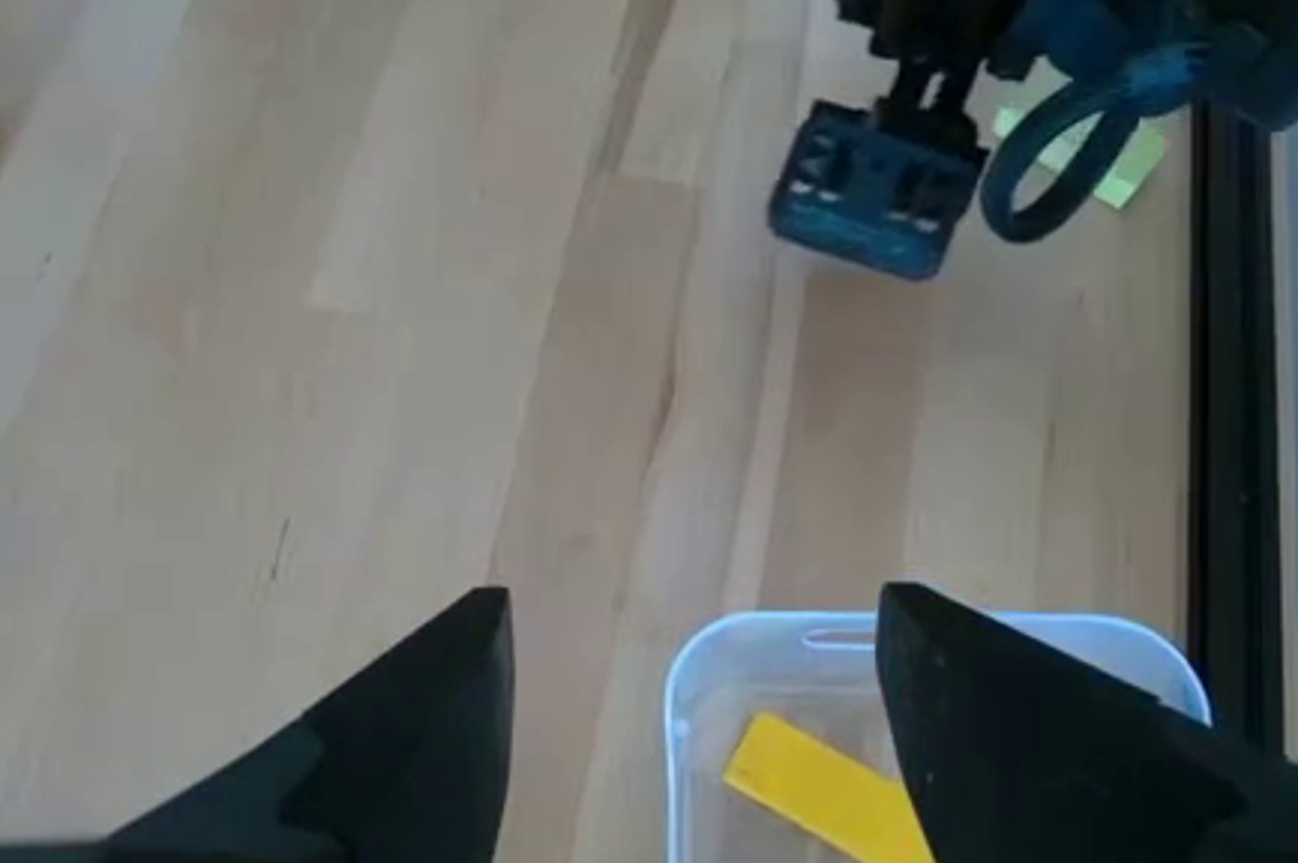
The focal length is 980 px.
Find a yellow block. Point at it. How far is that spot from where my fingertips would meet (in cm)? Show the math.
Where the fingertips would meet: at (701, 646), depth ≈ 10.9 cm
Yellow block: at (786, 768), depth ≈ 30.8 cm
Forward = object depth - fingertip depth = 30.8 - 10.9 = 19.9 cm
Right of the fingertips ≈ 4.6 cm
Down from the fingertips ≈ 7.2 cm
Straight-line distance = √(forward² + right² + down²) = √(19.9² + 4.6² + 7.2²) = 21.7 cm
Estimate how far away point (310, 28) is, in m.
0.419
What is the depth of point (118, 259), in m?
0.383
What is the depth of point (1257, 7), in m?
0.189
